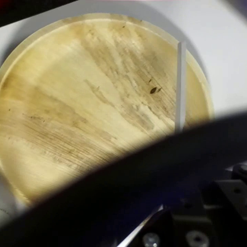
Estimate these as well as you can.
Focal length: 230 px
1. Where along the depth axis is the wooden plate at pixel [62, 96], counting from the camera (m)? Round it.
Around 0.27 meters.
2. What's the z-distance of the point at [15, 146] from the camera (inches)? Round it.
Roughly 11 inches.
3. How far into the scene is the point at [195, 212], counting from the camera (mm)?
Close to 84 millimeters.
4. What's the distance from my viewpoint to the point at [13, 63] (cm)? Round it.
About 24 centimeters.
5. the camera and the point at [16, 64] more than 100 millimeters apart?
yep
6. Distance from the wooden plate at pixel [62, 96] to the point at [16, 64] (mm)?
About 57 millimeters apart.
